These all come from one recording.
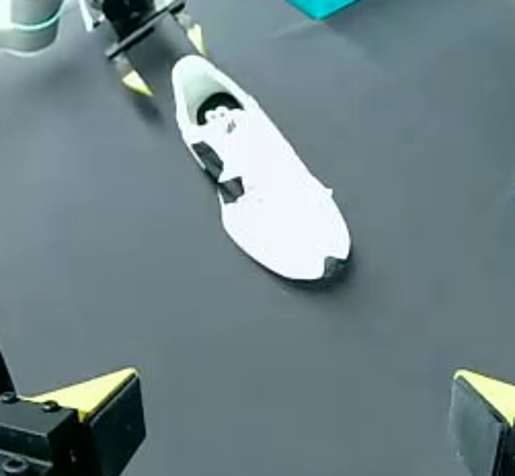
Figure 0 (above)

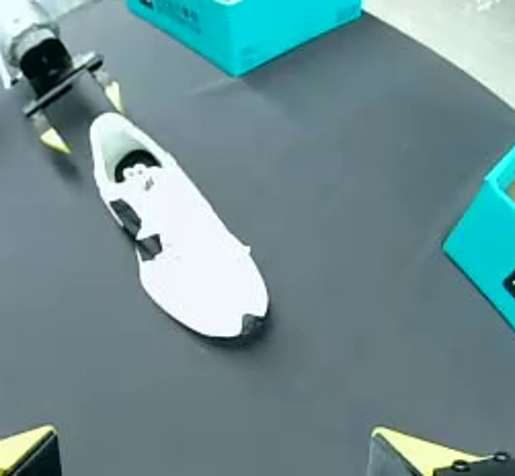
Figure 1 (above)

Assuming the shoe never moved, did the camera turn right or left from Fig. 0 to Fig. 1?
Right.
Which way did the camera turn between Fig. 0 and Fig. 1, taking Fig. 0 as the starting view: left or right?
Right.
